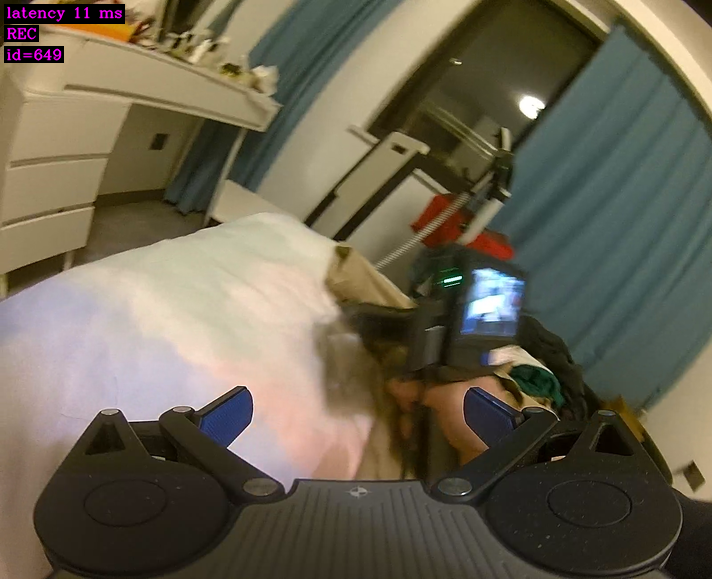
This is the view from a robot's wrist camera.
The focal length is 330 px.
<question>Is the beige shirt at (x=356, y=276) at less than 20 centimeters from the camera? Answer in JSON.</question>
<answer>{"answer": false}</answer>
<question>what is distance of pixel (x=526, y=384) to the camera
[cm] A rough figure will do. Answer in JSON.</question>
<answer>{"answer_cm": 112}</answer>
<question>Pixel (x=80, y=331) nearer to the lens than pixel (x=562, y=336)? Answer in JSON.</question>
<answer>{"answer": true}</answer>
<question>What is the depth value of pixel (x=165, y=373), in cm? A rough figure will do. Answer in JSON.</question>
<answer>{"answer_cm": 18}</answer>
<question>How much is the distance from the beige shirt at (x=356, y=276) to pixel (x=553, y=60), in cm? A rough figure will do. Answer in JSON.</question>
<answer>{"answer_cm": 182}</answer>
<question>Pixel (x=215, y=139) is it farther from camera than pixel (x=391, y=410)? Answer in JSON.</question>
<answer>{"answer": true}</answer>
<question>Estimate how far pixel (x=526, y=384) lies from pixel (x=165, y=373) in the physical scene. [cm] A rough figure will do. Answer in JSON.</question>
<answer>{"answer_cm": 123}</answer>
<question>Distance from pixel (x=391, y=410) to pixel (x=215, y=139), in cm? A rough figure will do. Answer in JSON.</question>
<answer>{"answer_cm": 167}</answer>
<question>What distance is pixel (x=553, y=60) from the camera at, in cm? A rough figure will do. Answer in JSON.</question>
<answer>{"answer_cm": 116}</answer>
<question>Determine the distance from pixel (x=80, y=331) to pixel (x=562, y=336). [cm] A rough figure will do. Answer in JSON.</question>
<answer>{"answer_cm": 180}</answer>
